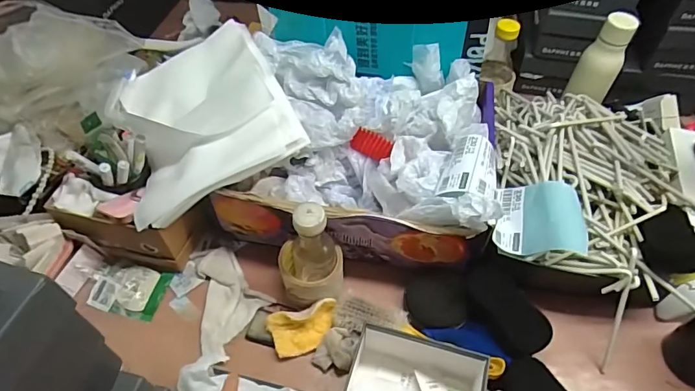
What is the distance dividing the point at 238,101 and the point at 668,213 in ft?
2.033

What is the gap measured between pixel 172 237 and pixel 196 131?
0.162 meters

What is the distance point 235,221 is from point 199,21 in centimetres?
41.9

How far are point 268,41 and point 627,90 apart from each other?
685 mm

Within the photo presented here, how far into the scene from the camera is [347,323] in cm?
62.8

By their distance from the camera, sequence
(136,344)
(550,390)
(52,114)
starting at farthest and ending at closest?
1. (52,114)
2. (136,344)
3. (550,390)

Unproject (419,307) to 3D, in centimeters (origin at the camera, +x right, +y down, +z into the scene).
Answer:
(10.2, 16.1, 65.1)

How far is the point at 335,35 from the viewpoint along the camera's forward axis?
714 mm

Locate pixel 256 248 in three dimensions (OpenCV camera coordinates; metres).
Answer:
(-0.149, 0.087, 0.744)

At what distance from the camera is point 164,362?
0.618m

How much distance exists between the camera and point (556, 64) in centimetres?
85.2

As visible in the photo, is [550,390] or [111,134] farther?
[111,134]

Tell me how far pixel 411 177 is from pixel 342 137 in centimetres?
12.1

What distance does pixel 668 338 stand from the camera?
24.83 inches

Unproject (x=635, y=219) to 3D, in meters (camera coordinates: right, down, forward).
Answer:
(0.392, 0.032, 0.619)

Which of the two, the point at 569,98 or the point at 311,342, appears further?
the point at 569,98

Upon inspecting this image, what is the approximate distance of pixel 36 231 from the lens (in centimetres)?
64.7

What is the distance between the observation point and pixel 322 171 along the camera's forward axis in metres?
0.672

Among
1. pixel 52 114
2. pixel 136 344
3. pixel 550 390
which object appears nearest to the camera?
pixel 550 390

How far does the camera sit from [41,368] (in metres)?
0.303

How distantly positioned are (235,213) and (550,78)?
0.661 meters

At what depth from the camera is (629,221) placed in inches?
24.45

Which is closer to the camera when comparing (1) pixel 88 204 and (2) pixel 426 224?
(2) pixel 426 224
